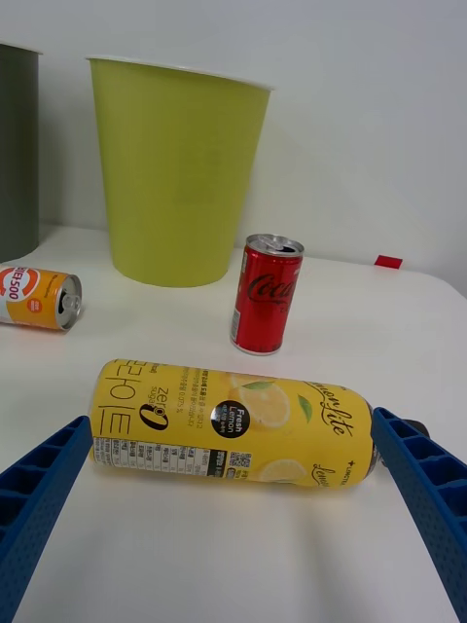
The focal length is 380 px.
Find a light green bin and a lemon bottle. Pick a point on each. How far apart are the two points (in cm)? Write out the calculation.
Light green bin: at (175, 170), depth ~ 38.7 cm
Lemon bottle: at (234, 425), depth ~ 21.0 cm
Offset in the image plane ~ 21.5 cm
Depth offset = 38.7 - 21.0 = 17.7 cm
Straight-line distance = sqrt(offset in the image plane**2 + depth offset**2) = sqrt(21.5**2 + 17.7**2) = 27.8 cm
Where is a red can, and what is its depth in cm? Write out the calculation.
Location: (266, 293)
Opposite edges: (253, 353), (277, 235)
Apparent size = sqrt((277 - 253)**2 + (353 - 235)**2) = 120 px
Physical size ~ 11.1 cm
Depth = focal length * physical size / apparent size = 380 * 11.1 / 120 = 35.1 cm
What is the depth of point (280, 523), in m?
0.221
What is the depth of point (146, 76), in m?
0.337
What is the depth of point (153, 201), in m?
0.406
